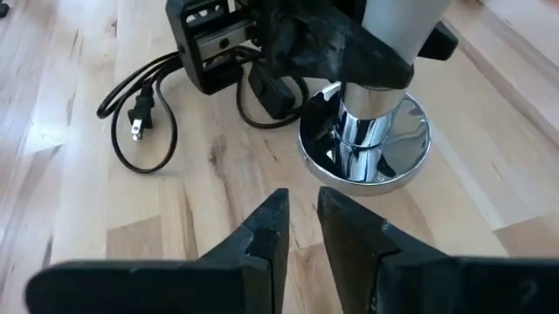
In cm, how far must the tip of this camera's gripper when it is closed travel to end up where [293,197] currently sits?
10.7

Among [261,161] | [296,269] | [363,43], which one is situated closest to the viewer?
[363,43]

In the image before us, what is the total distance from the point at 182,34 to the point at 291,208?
13.5 cm

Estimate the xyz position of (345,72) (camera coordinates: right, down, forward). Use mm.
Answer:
(37, -48, 162)

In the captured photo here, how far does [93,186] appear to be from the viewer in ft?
0.81

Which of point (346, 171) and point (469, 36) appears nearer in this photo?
point (346, 171)

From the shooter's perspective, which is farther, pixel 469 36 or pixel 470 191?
pixel 469 36

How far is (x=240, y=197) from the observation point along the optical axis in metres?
0.22

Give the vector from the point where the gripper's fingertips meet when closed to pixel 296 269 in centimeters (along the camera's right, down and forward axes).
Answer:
(0.0, 5.6, 7.9)

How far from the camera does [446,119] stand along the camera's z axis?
231 millimetres

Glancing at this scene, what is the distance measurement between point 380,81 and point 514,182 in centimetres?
13.1

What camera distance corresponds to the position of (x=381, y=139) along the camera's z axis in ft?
0.68

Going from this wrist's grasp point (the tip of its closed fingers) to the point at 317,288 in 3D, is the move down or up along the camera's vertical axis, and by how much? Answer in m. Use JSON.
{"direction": "down", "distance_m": 0.065}

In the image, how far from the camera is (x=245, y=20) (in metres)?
0.18

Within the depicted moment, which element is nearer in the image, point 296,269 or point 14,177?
point 296,269

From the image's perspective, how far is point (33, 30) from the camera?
1.290 feet

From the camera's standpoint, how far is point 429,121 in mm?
232

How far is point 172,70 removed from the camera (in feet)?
0.97

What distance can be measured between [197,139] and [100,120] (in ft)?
0.37

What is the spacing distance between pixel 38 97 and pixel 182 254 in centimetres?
27.1

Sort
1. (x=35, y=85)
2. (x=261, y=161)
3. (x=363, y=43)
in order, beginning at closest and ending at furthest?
(x=363, y=43) → (x=261, y=161) → (x=35, y=85)

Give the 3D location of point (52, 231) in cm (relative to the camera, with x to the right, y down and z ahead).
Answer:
(-18.4, 6.0, 22.9)

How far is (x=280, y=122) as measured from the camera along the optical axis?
0.818 ft

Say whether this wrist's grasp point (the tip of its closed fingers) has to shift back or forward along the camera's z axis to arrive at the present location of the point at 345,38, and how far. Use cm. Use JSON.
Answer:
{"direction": "forward", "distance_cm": 4.4}

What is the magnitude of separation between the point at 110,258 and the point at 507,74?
35.5 cm

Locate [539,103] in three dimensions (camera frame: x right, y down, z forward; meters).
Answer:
(0.207, -0.044, 0.226)

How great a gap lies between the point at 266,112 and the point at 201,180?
0.08 m
